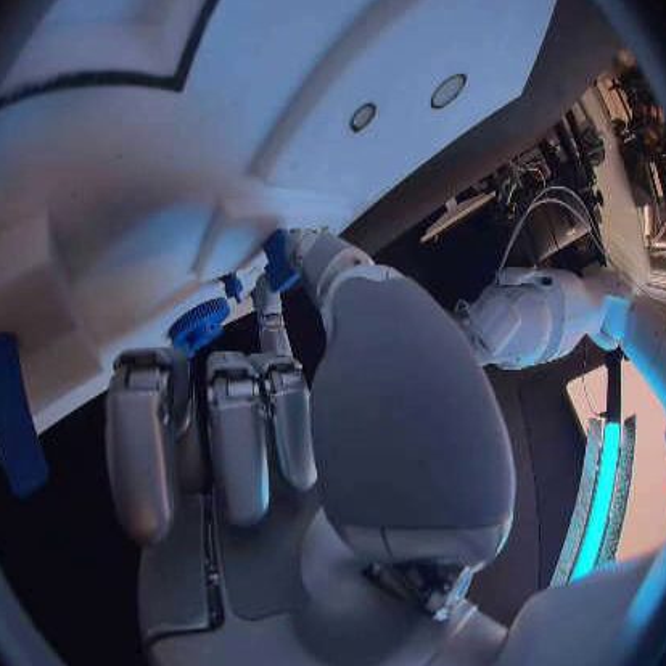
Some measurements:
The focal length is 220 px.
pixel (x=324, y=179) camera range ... 0.102 meters
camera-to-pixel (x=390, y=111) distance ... 0.073 meters
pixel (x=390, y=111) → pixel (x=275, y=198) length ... 0.063 meters
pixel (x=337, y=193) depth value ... 0.127 meters
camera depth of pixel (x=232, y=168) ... 0.066 meters
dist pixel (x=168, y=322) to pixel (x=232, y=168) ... 0.126 meters
